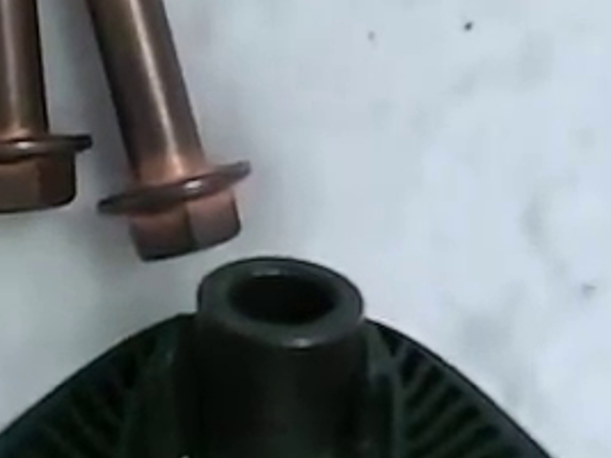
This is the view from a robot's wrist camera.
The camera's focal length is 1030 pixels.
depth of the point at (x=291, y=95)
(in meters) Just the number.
0.145

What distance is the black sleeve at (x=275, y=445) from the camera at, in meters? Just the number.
0.117

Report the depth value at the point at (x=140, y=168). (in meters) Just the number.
0.135

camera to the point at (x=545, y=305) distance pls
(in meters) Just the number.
0.150

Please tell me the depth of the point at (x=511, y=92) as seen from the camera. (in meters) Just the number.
0.145

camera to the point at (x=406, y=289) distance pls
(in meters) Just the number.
0.149

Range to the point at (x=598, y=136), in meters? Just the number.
0.147

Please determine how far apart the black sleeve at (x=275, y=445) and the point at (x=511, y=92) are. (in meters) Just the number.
0.061

